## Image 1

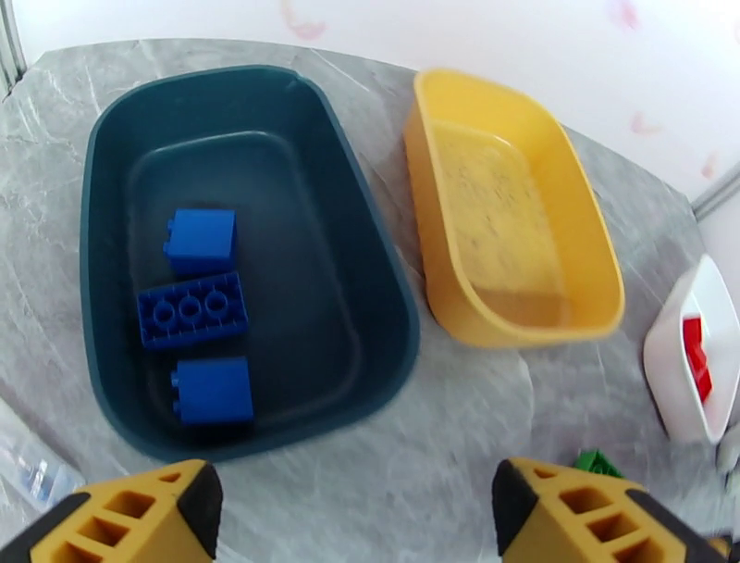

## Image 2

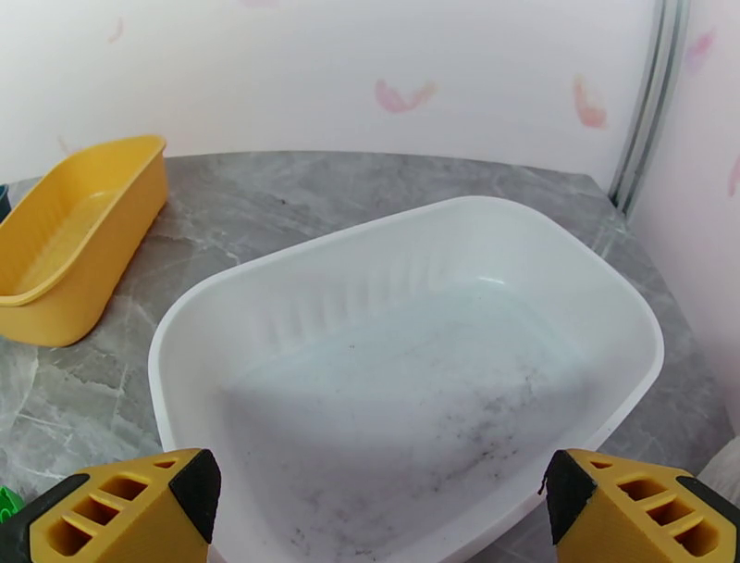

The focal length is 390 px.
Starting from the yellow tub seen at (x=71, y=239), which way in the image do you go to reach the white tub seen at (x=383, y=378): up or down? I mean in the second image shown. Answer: down
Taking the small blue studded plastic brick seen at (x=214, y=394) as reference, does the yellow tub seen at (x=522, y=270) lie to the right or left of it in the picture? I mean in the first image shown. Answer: right
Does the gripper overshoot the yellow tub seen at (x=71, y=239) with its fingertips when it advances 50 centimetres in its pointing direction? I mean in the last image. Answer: yes
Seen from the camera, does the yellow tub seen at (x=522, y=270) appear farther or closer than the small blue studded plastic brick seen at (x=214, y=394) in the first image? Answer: farther
